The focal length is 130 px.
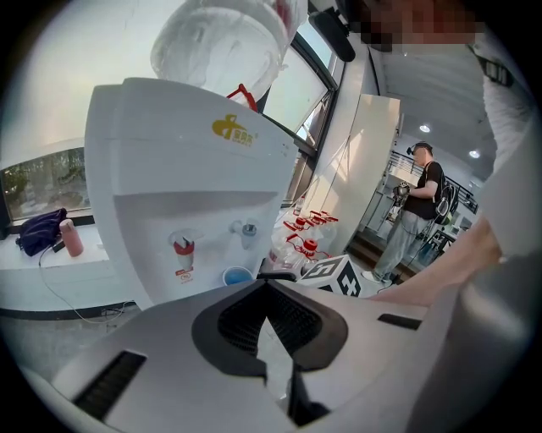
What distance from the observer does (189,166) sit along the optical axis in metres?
0.108

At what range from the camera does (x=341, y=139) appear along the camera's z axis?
1098 mm

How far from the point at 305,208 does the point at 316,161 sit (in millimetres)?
602

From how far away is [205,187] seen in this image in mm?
132

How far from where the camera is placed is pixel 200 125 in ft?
0.313

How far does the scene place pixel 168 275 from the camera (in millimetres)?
176

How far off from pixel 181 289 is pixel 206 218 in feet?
0.537

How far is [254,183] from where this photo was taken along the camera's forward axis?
0.596 ft

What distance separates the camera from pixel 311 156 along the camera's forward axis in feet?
4.208

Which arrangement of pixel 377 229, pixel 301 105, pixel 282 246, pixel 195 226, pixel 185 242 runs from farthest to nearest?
pixel 377 229 → pixel 301 105 → pixel 282 246 → pixel 195 226 → pixel 185 242

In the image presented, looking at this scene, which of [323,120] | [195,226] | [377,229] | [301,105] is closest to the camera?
[195,226]

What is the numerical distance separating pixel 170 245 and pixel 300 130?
1.471 m

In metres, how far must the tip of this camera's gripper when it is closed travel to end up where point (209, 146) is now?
0.142

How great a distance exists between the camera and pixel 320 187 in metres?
1.325

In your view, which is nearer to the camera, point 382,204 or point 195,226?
point 195,226

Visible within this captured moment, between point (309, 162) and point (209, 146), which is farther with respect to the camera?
point (309, 162)

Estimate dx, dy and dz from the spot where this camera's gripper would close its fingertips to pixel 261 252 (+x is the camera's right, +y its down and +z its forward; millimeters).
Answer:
(-27, 37, 212)

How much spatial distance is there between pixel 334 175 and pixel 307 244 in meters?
0.995

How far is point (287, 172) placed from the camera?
230 mm

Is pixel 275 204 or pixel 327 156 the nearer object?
pixel 275 204

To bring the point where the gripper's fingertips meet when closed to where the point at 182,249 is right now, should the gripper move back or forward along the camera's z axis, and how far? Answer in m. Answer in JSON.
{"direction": "forward", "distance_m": 0.020}

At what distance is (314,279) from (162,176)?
0.202 m

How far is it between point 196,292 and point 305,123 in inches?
62.74

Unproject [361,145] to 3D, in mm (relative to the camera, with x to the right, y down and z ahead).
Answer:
(892, -704, 978)

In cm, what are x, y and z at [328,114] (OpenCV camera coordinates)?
(65.3, -113.9, 110.6)

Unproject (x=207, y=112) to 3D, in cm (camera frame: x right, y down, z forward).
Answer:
(-5.7, -9.9, 9.4)

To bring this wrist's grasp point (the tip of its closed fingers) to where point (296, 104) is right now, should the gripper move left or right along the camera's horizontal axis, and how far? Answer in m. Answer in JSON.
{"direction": "right", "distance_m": 0.242}
